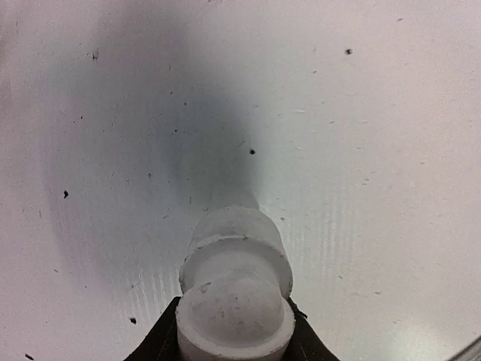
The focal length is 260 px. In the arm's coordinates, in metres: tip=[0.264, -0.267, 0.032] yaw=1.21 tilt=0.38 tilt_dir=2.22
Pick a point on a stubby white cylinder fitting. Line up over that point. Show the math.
Stubby white cylinder fitting: at (236, 316)
Spot straight below the gripper: (222, 268)
Error right in the picture ≈ -0.008 m, ignoring height (the point only appears right of the landing spot because of the viewpoint)
Error up in the picture ≈ 0.023 m, ignoring height (the point only appears below the landing spot because of the viewpoint)
Picture right, in the arm's axes = (cos(yaw), sin(yaw)) = (cos(1.21), sin(1.21)) = (0.353, 0.936)
Picture up, in the arm's axes = (-sin(yaw), cos(yaw)) = (-0.936, 0.353)
Move = error right × picture right + error up × picture up = -0.008 × (0.353, 0.936) + 0.023 × (-0.936, 0.353) = (-0.024, 0.001) m
Target = tip + move = (0.264, -0.267) + (-0.024, 0.001) = (0.240, -0.266) m
Length of the move = √((-0.024)² + 0.001²) = 0.024 m
Already lined up (within 0.02 m)? 0.024 ≥ 0.02, so no
